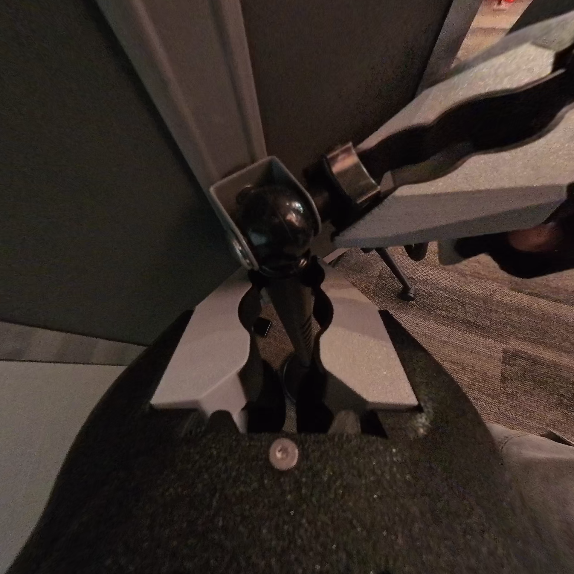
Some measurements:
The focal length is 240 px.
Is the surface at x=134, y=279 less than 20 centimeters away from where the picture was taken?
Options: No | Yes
Yes
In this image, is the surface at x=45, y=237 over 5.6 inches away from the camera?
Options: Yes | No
No
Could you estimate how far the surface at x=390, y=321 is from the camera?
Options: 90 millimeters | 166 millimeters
90 millimeters
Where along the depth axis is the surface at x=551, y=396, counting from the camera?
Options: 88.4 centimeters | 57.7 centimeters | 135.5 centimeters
88.4 centimeters
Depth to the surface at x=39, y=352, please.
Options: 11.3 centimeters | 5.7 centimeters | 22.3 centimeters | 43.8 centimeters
11.3 centimeters
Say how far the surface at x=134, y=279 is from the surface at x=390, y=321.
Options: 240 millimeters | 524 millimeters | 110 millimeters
110 millimeters
